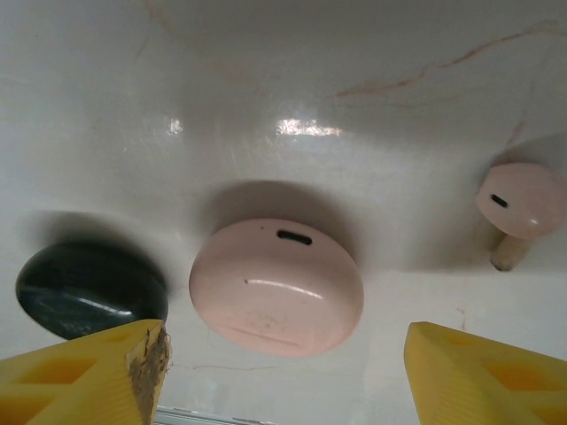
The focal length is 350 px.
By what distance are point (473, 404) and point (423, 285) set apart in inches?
1.80

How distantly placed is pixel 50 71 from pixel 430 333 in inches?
4.14

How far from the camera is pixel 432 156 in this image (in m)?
0.076

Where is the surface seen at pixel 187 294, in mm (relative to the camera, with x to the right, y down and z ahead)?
(-35, 31, 129)

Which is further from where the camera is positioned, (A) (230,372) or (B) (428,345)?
(A) (230,372)

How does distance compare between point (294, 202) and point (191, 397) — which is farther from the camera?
point (191, 397)

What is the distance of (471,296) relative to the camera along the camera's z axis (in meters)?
0.105

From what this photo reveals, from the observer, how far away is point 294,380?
0.167 m

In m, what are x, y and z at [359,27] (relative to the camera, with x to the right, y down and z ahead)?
(0.014, -0.032, 0.061)

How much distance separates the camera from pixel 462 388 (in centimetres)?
6.5

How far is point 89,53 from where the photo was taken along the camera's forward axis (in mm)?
72

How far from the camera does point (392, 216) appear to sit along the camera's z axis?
8.9 cm

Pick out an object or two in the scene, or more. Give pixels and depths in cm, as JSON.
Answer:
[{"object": "black case", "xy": [89, 288], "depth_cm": 10.4}, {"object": "pink case", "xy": [275, 288], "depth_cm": 8.3}]

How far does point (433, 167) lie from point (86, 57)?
7.9cm

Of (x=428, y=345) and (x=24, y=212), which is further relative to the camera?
(x=24, y=212)

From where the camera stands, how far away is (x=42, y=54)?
0.241 feet

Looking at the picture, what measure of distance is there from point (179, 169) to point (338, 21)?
0.051m

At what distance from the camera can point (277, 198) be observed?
0.298ft
